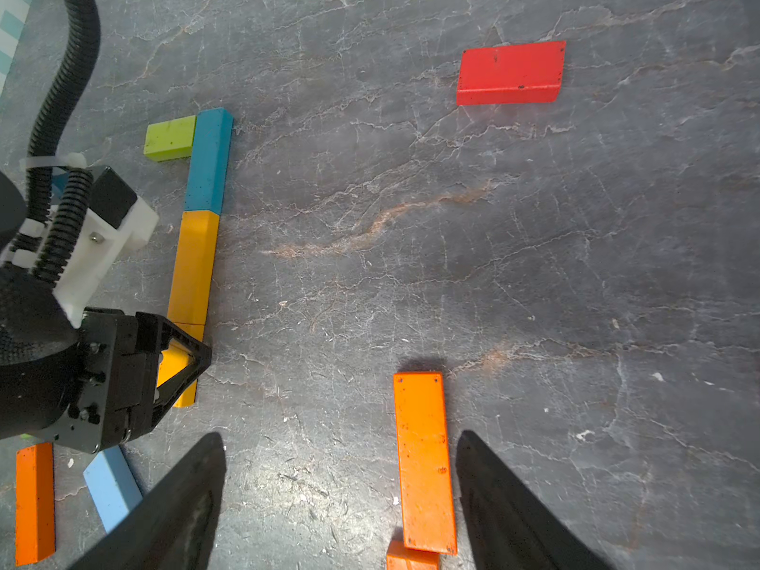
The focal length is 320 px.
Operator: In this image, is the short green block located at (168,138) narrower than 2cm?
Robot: no
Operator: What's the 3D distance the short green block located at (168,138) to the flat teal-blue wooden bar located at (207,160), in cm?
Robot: approx. 5.6cm
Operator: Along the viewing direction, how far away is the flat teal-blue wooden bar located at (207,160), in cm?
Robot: approx. 28.1cm
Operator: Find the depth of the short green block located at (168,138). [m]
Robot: approx. 0.302m
